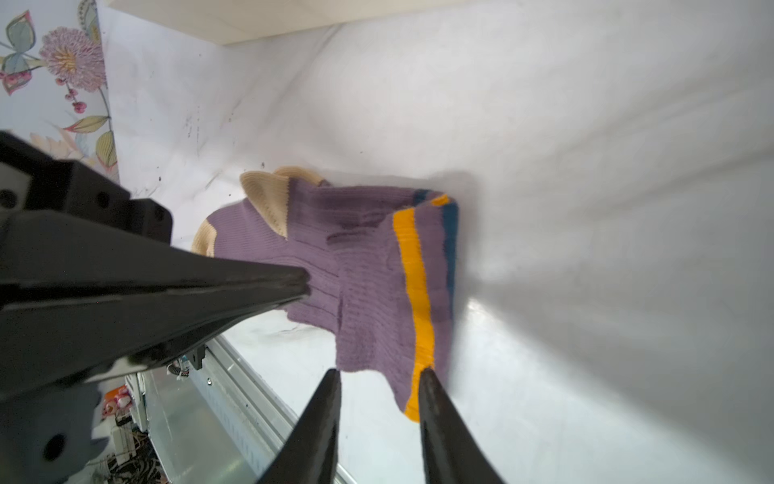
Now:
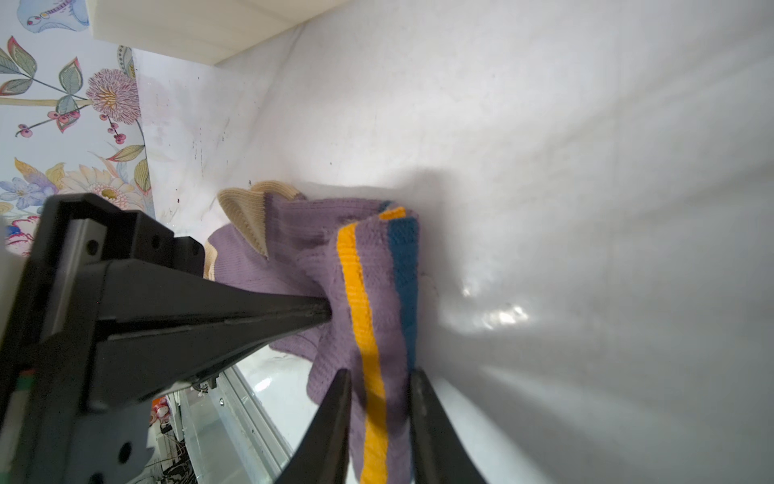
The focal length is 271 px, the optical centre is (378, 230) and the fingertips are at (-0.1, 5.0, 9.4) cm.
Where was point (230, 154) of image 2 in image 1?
[239, 136]
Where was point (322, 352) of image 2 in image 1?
[346, 322]
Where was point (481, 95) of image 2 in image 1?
[508, 108]
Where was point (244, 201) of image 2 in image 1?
[269, 184]
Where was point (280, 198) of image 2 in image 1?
[306, 183]
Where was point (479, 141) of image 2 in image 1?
[504, 144]
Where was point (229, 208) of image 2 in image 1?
[252, 190]
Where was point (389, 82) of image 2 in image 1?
[427, 89]
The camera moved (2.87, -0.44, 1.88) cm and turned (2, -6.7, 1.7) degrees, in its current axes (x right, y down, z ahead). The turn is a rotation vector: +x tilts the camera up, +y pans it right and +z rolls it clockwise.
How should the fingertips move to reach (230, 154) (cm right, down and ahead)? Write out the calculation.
Same point in image 1: (239, 136)
Lens distortion: small
Corrected for the turn = (239, 136) rotated by (-2, 6.7, -1.7) degrees = (276, 154)
Shift in x = 276 - 230 = 46 px
Pixels from centre = 276 - 378 = -102 px
Depth = (focal length * move right - pixels from centre * move ahead) / shift = (271 * 2.87 - (-102) * 1.88) / 46 = (777.77 - (-191.76)) / 46 = 969.53 / 46 = 21.1 cm
Right of the camera ≈ -11.5 cm
Down from the camera ≈ -5.5 cm
From the fingertips = (right, down, depth) - fingertips = (-11.5, -5.5, 21.1) - (-0.1, 5.0, 9.4) = (-11.4, -10.5, 11.7) cm
Would closing now pinch that exact spot? no
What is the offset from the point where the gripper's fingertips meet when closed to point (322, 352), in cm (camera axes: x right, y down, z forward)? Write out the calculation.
Same point in image 1: (346, 322)
Lens distortion: small
Corrected for the turn = (346, 322) rotated by (-2, 6.7, -1.7) degrees = (381, 333)
Shift in x = 381 - 322 = 59 px
Pixels from centre = 381 - 378 = 3 px
Depth = (focal length * move right - pixels from centre * move ahead) / shift = (271 * 2.87 - 3 * 1.88) / 59 = (777.77 - 5.64) / 59 = 772.13 / 59 = 13.1 cm
Right of the camera ≈ -2.7 cm
Down from the camera ≈ 5.5 cm
From the fingertips = (right, down, depth) - fingertips = (-2.7, 5.5, 13.1) - (-0.1, 5.0, 9.4) = (-2.6, 0.5, 3.7) cm
Would closing now pinch that exact spot? no
